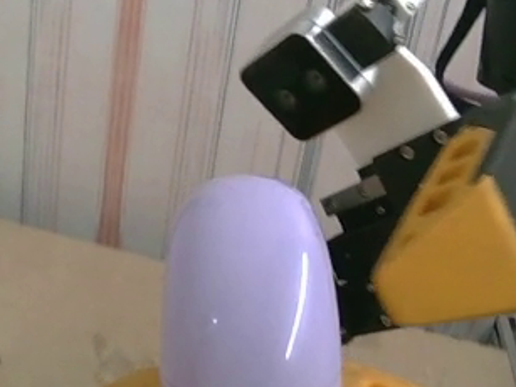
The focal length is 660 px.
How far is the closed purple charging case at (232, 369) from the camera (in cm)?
6.9
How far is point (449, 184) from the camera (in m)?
0.177
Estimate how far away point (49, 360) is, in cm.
55.7
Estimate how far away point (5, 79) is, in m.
0.788
